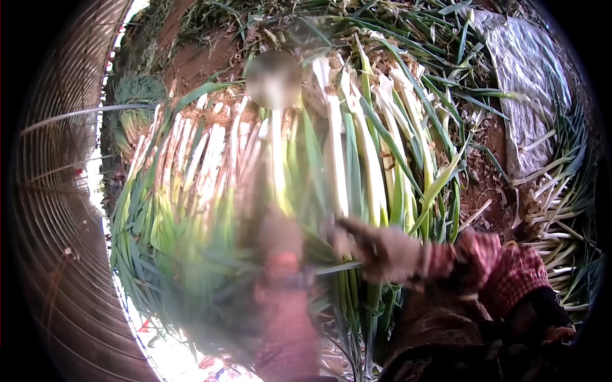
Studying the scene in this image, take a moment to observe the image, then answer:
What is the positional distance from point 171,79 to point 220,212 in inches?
101.31

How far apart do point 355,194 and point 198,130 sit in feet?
1.69

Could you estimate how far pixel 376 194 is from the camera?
1.349ft

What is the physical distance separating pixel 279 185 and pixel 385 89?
1.163 feet

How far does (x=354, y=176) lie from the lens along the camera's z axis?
1.383 feet

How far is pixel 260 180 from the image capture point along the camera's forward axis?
0.49 metres

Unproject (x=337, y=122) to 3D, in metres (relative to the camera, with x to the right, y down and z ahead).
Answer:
(0.058, -0.188, 0.431)

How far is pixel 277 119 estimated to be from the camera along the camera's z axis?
18.08 inches

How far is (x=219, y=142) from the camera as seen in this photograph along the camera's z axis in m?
0.51

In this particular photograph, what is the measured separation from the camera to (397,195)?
43.6 cm

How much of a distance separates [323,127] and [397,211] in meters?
0.27

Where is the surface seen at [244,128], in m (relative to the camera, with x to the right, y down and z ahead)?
(-0.194, -0.212, 0.504)

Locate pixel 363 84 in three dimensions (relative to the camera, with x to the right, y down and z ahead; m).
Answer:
(0.133, -0.314, 0.440)

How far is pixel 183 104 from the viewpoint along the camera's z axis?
466 mm

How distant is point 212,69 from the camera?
1.24 meters

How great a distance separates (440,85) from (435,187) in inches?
26.07

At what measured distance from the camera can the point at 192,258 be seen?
47.0 centimetres
